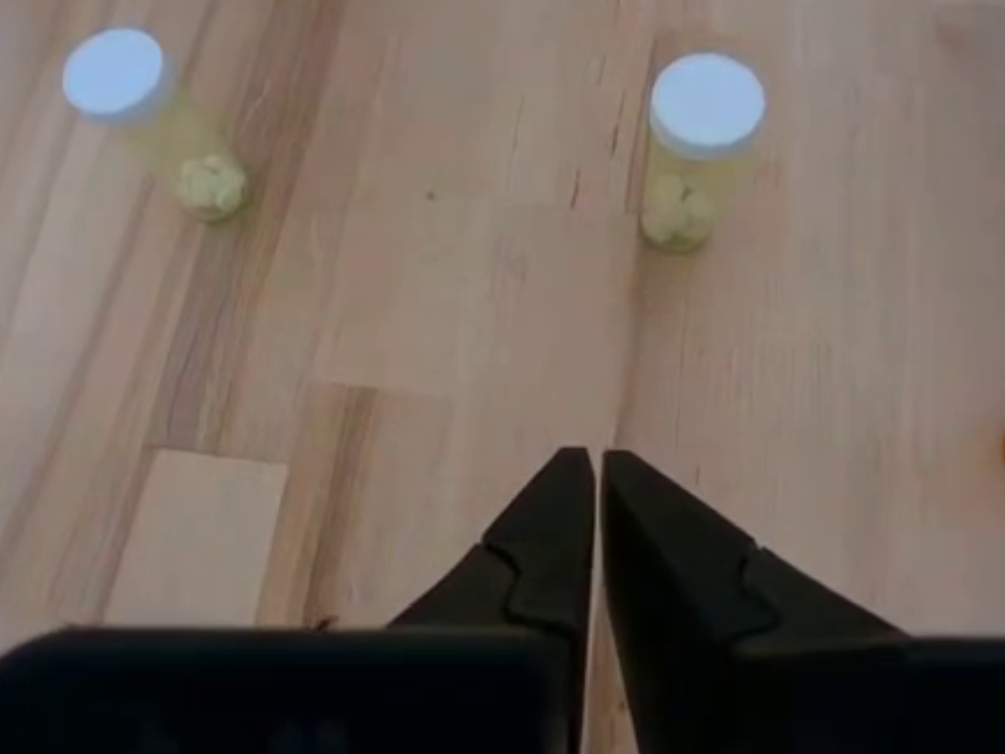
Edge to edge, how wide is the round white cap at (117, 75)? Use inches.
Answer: Best guess: 1 in.
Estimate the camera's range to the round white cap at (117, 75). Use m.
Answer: 0.19 m, roughly.
